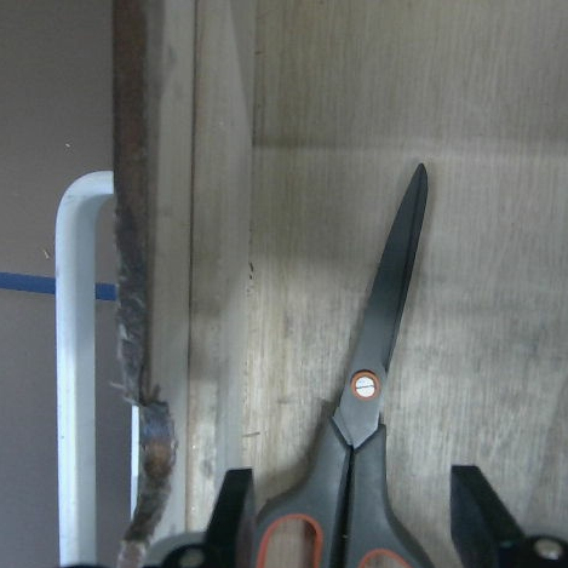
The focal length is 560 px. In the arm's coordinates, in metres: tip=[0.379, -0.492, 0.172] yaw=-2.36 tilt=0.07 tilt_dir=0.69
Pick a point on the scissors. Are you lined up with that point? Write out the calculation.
Scissors: at (343, 501)
Where the gripper would land: (351, 434)
Error right in the image ≈ -0.004 m
Error up in the image ≈ -0.028 m
Image right, in the arm's axes = (cos(yaw), sin(yaw)) = (cos(-2.36), sin(-2.36)) = (-0.710, -0.704)
Image up, in the arm's axes = (-sin(yaw), cos(yaw)) = (0.704, -0.710)
Move = error right × image right + error up × image up = -0.004 × (-0.710, -0.704) + (-0.028) × (0.704, -0.710) = (-0.017, 0.023) m
Goal = tip + move = (0.379, -0.492) + (-0.017, 0.023) = (0.362, -0.469) m
Length of the move = √((-0.017)² + 0.023²) = 0.029 m
Lined up (within 0.02 m)? 0.029 ≥ 0.02, so no
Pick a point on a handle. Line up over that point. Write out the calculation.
Handle: at (313, 503)
Where the gripper would land: (351, 434)
Error right in the image ≈ -0.015 m
Error up in the image ≈ -0.028 m
Image right, in the arm's axes = (cos(yaw), sin(yaw)) = (cos(-2.36), sin(-2.36)) = (-0.710, -0.704)
Image up, in the arm's axes = (-sin(yaw), cos(yaw)) = (0.704, -0.710)
Move = error right × image right + error up × image up = -0.015 × (-0.710, -0.704) + (-0.028) × (0.704, -0.710) = (-0.009, 0.030) m
Goal = tip + move = (0.379, -0.492) + (-0.009, 0.030) = (0.370, -0.462) m
Length of the move = √((-0.009)² + 0.030²) = 0.031 m
Lined up already (within 0.02 m)? 0.031 ≥ 0.02, so no
